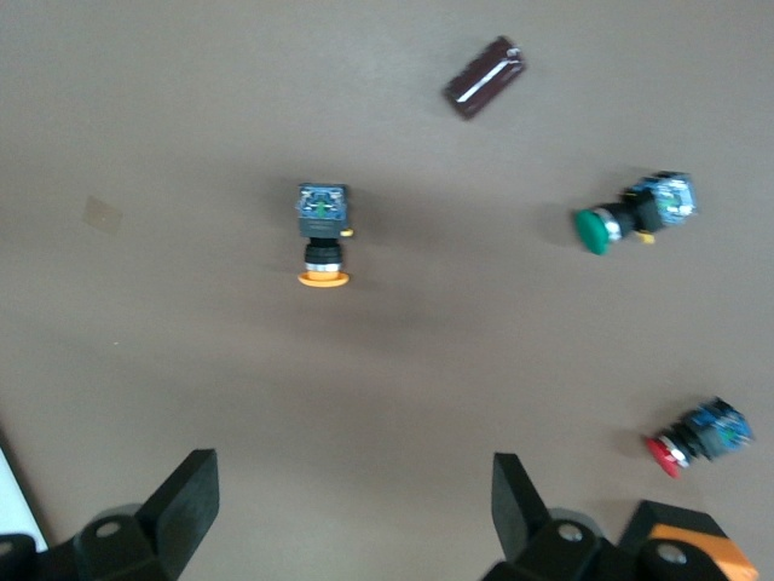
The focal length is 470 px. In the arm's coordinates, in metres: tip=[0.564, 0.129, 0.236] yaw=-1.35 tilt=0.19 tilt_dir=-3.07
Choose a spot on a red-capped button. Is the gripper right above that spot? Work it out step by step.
Red-capped button: pixel (695, 437)
Going straight down, the gripper lands at: (382, 278)
Offset right in the picture ≈ 0.279 m
Offset up in the picture ≈ -0.142 m
Picture right, in the arm's axes = (cos(yaw), sin(yaw)) = (cos(-1.35), sin(-1.35)) = (0.219, -0.976)
Picture up, in the arm's axes = (-sin(yaw), cos(yaw)) = (0.976, 0.219)
Move = offset right × picture right + offset up × picture up = 0.279 × (0.219, -0.976) + (-0.142) × (0.976, 0.219) = (-0.077, -0.303) m
Goal = tip + move = (0.564, 0.129) + (-0.077, -0.303) = (0.487, -0.174) m
Length of the move = √((-0.077)² + (-0.303)²) = 0.313 m
Lined up (within 0.02 m)? 0.313 ≥ 0.02, so no
